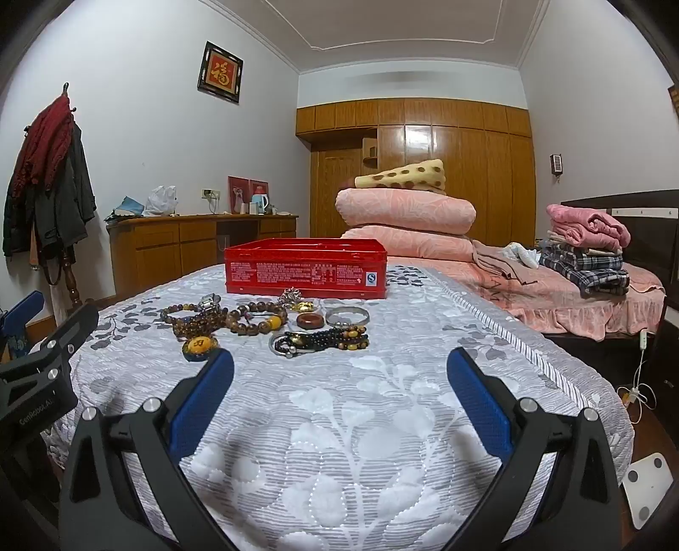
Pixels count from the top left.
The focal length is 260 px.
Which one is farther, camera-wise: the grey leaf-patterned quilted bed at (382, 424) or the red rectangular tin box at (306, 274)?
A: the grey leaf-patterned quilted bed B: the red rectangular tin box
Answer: B
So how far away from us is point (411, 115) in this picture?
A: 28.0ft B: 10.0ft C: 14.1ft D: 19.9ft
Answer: B
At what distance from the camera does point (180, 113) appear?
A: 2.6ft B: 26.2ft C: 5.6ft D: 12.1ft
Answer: C
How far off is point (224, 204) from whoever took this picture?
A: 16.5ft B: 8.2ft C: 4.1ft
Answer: B
